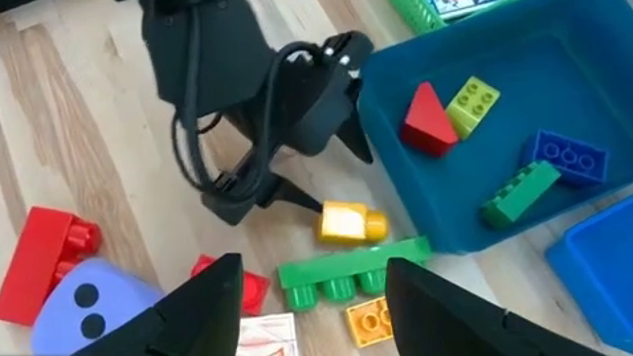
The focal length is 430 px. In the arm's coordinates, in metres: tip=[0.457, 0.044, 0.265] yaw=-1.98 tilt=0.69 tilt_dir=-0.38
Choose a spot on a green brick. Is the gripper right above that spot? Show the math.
Green brick: at (536, 176)
Where the gripper would land: (293, 324)
Gap right in the picture ≈ 0.211 m
Gap up in the picture ≈ 0.123 m
Picture right, in the arm's axes = (cos(yaw), sin(yaw)) = (cos(-1.98), sin(-1.98)) = (-0.398, -0.917)
Picture up, in the arm's axes = (-sin(yaw), cos(yaw)) = (0.917, -0.398)
Move = gap right × picture right + gap up × picture up = 0.211 × (-0.398, -0.917) + 0.123 × (0.917, -0.398) = (0.029, -0.242) m
Target = tip + move = (0.457, 0.044) + (0.029, -0.242) = (0.486, -0.198) m
Length of the move = √(0.029² + (-0.242)²) = 0.244 m
Lined up (within 0.02 m)? 0.244 ≥ 0.02, so no
